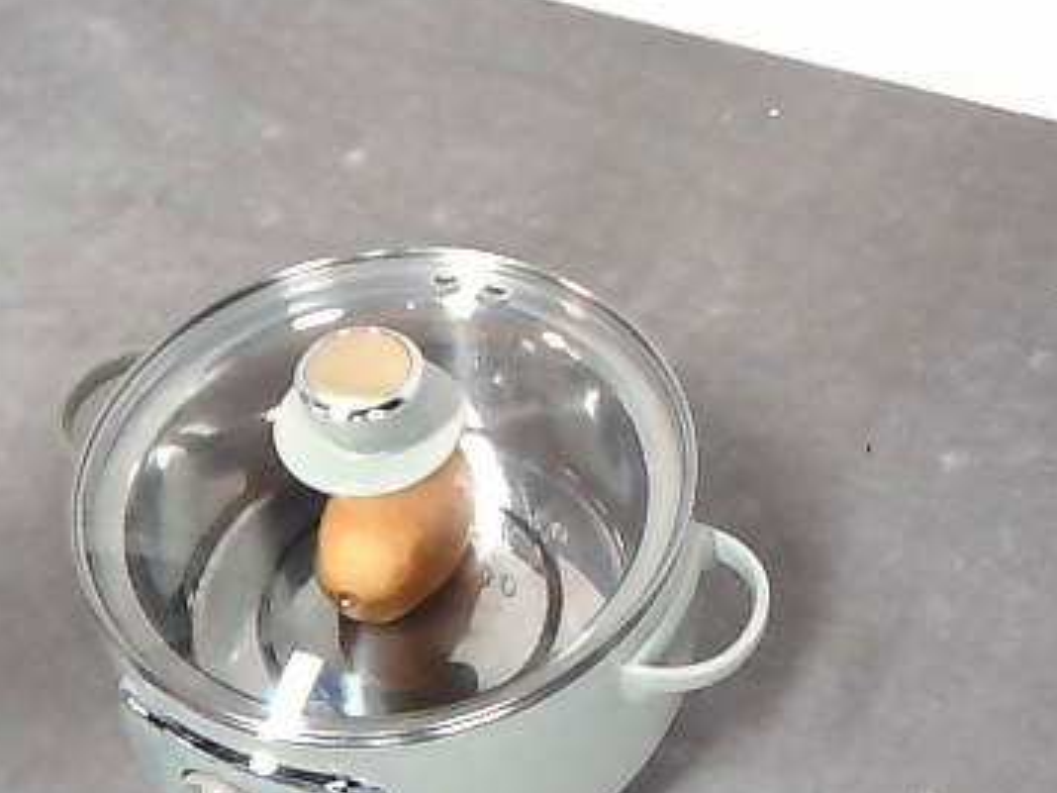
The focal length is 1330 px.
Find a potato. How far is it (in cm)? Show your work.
Pixel: (393, 545)
Endpoints: (319, 576), (469, 519)
Apparent size = √((469 − 319)² + (576 − 519)²) = 160 px
True size ≈ 6.7 cm
Depth = focal length × true size / apparent size = 1330 × 6.7 / 160 = 55.7 cm
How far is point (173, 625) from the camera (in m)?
0.54
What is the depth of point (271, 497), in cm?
60.4
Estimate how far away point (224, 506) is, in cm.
59.2
